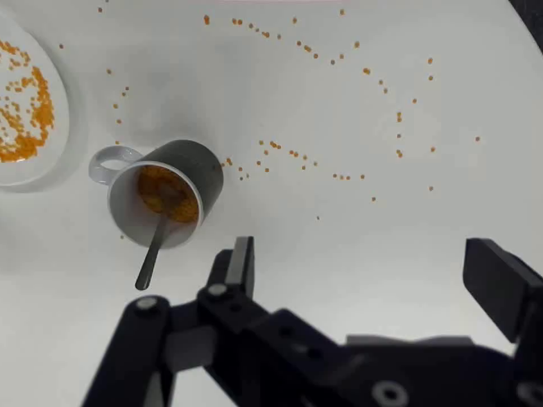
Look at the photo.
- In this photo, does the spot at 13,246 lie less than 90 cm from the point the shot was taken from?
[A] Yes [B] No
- A
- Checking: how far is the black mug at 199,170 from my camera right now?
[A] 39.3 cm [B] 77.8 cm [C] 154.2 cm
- A
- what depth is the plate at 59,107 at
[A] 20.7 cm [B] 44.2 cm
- B
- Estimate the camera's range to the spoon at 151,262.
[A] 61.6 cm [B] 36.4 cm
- B
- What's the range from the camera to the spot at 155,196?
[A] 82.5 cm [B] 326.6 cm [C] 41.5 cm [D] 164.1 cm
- C
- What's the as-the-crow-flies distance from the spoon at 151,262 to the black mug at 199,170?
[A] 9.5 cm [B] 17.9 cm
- A
